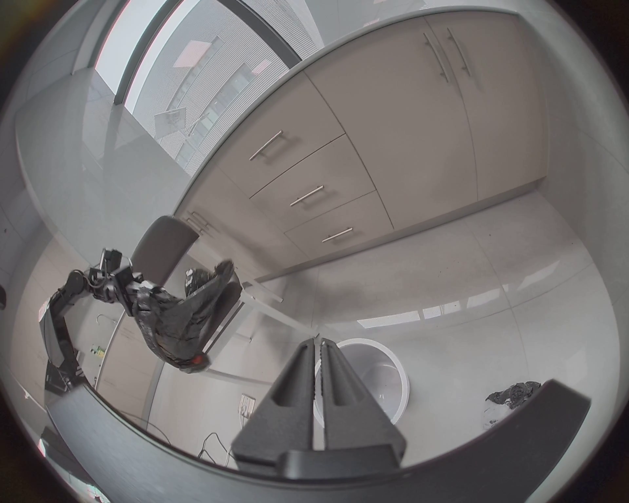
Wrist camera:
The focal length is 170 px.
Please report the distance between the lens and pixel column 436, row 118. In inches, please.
13.5 inches.
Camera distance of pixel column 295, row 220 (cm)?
71.6 centimeters.
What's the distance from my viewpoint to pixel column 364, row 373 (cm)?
49.5 centimeters.
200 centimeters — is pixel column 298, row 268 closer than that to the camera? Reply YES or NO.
YES.
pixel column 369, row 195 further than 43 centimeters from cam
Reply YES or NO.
YES.
